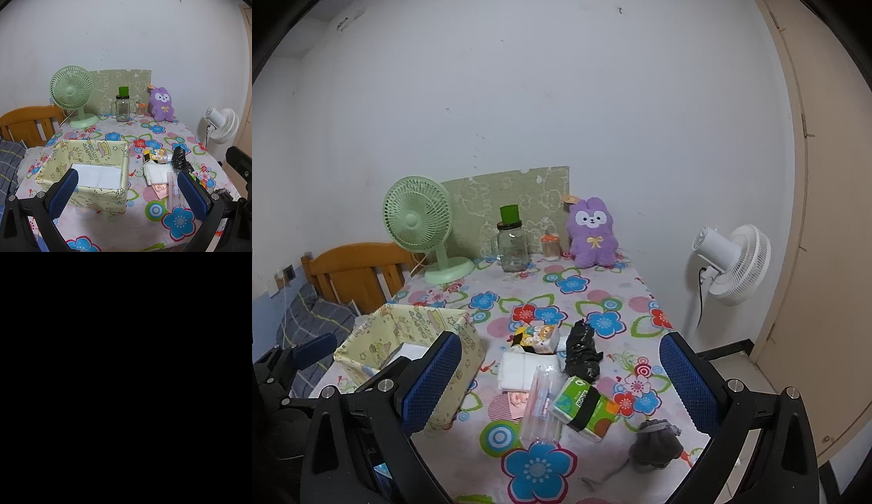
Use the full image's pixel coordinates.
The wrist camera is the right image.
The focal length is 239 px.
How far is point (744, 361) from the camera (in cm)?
100.1
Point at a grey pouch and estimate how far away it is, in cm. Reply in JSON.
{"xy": [655, 446], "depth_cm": 17.7}
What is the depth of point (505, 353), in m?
0.329
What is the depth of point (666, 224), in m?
0.771
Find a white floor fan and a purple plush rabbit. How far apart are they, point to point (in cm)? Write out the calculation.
White floor fan: pixel (733, 264), depth ≈ 60.9 cm
Purple plush rabbit: pixel (593, 233), depth ≈ 65.5 cm
Offset in the image plane ≈ 46.0 cm
Depth offset = 65.5 - 60.9 = 4.6 cm
Total distance = √(offset in the image plane² + depth offset²) = √(46.0² + 4.6²) = 46.2 cm
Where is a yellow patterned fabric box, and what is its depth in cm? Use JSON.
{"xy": [407, 345], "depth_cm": 37.4}
